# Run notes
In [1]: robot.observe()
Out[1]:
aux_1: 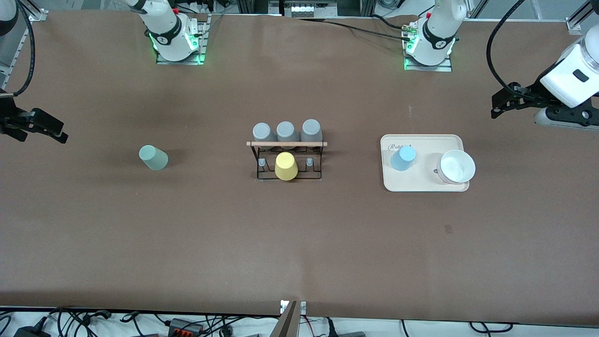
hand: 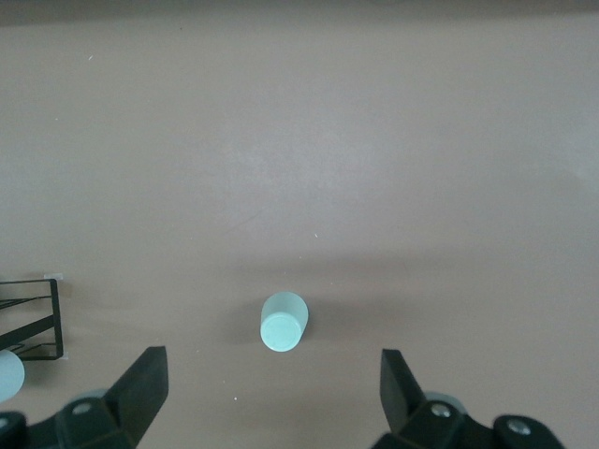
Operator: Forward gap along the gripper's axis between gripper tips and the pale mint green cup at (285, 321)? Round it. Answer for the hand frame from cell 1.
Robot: 33 centimeters
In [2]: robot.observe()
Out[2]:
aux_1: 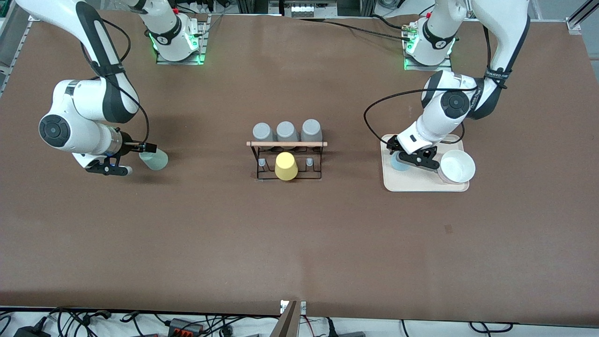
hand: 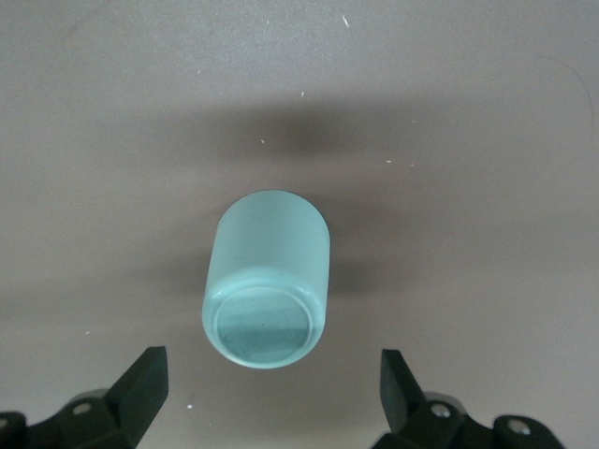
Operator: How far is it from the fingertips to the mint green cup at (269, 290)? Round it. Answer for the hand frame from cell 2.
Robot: 3 centimeters
